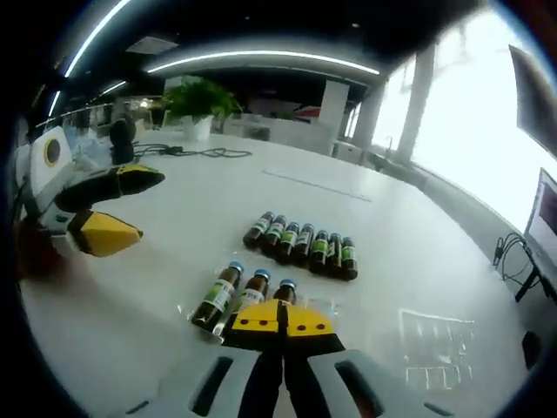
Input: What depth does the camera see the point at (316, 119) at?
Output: 410.8 cm
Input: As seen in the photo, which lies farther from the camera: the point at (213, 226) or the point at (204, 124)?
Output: the point at (204, 124)
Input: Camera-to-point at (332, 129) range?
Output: 133.8 cm
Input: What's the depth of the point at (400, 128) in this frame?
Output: 208.9 cm
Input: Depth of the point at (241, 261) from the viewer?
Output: 18.4 cm
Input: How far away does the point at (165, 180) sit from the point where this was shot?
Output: 31.4 cm
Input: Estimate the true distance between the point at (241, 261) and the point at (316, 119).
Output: 466.4 cm
